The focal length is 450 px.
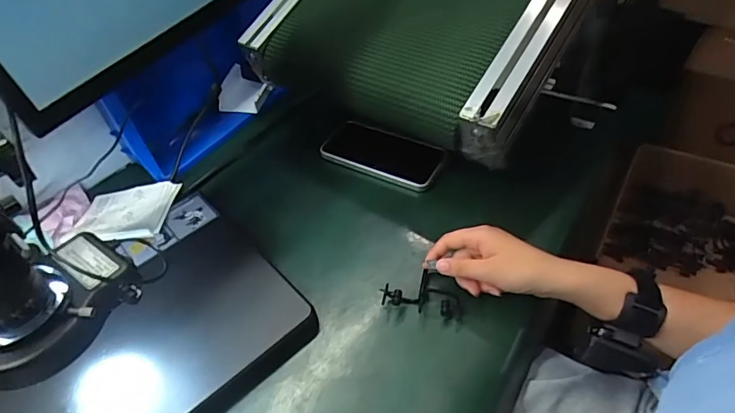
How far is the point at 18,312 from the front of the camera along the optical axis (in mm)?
297

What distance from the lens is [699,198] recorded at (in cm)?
109.9

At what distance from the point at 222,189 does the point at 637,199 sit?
37.64 inches

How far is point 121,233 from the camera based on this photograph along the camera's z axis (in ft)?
1.703

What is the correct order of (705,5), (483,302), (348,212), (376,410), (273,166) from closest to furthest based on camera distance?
(376,410)
(483,302)
(348,212)
(273,166)
(705,5)

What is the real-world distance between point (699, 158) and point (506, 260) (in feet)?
3.274

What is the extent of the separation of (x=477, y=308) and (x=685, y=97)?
1065 mm

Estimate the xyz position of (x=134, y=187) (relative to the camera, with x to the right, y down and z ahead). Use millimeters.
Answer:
(-310, -25, 600)

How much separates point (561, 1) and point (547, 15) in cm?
2.9

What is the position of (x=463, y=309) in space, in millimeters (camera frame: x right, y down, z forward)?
(97, 105, 457)

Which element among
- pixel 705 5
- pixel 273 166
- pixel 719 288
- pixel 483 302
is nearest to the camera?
pixel 483 302

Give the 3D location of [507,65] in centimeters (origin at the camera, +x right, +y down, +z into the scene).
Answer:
(15.1, -15.2, 48.5)

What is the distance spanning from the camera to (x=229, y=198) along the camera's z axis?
1.891 feet

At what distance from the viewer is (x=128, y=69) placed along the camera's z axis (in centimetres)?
46.3

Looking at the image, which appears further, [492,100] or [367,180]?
[367,180]

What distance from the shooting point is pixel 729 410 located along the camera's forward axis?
0.259m

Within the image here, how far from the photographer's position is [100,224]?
54.1cm

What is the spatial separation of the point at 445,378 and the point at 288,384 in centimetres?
14.6

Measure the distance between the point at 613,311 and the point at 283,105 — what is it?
0.522 m

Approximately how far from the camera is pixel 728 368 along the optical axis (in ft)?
0.907

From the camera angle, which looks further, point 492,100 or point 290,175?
point 290,175

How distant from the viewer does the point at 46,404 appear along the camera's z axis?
39.9 centimetres
